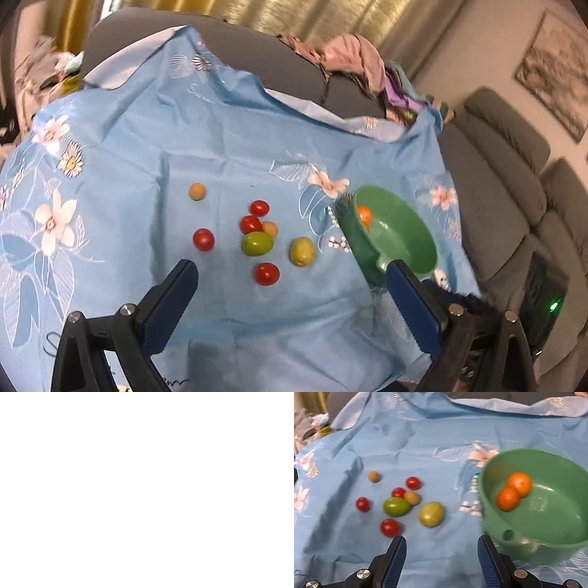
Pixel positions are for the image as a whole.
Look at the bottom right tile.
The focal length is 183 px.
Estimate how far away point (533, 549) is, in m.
0.166
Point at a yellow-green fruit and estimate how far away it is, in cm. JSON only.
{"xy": [431, 514], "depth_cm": 27.3}
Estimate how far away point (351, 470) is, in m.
0.376
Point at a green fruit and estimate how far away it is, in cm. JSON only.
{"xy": [397, 506], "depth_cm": 29.5}
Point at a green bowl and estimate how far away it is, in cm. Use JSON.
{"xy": [575, 526], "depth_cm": 24.4}
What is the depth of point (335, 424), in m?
0.642
